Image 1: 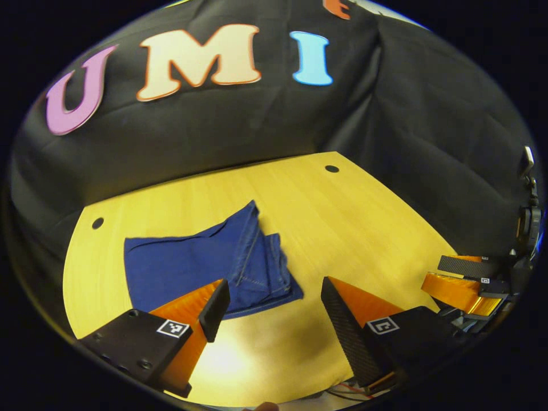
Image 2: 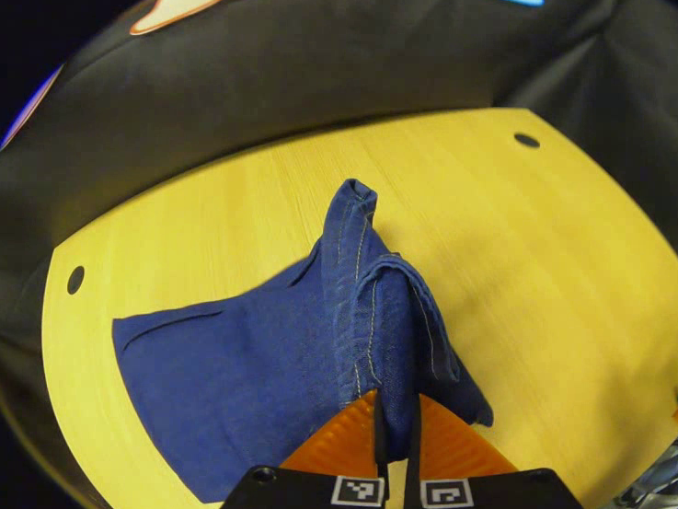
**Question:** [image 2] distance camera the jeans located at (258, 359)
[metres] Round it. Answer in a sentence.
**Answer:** The range from the camera to the jeans located at (258, 359) is 0.22 metres.

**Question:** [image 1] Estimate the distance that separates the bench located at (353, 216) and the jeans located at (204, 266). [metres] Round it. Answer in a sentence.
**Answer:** The vector from the bench located at (353, 216) to the jeans located at (204, 266) has a length of 0.37 metres.

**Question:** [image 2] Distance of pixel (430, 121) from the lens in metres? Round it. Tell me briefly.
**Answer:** Pixel (430, 121) lies at roughly 0.41 metres from the camera.

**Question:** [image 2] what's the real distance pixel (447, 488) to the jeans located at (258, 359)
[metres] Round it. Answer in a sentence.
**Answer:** From pixel (447, 488) to the jeans located at (258, 359) it is 0.19 metres.

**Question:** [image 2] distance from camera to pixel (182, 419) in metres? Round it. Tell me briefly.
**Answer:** In camera coordinates, pixel (182, 419) has a depth of 0.19 metres.

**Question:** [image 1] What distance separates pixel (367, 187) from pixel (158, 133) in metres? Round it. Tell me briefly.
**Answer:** The Euclidean distance from pixel (367, 187) to pixel (158, 133) measures 0.65 metres.

